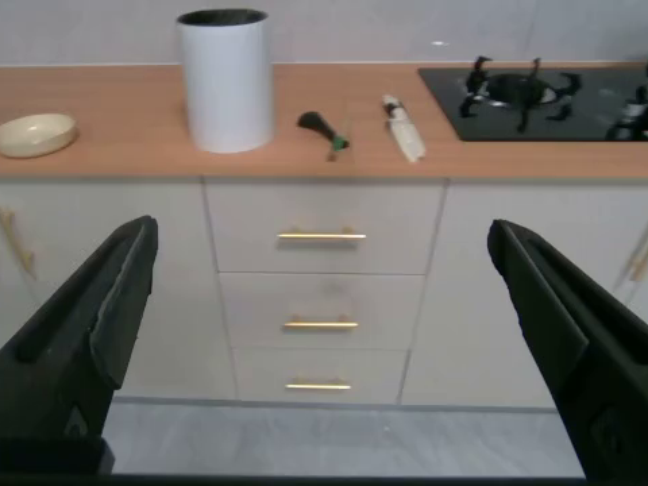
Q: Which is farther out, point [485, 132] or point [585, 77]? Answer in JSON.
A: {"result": "point [585, 77]"}
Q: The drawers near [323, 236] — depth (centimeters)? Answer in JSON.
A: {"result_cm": 71.6}
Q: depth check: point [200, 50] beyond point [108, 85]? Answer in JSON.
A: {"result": false}
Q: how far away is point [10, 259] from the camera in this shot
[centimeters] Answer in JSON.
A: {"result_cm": 77.9}
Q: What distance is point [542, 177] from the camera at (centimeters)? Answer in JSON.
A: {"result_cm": 66.0}
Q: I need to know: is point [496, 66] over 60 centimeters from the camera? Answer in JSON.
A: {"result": true}
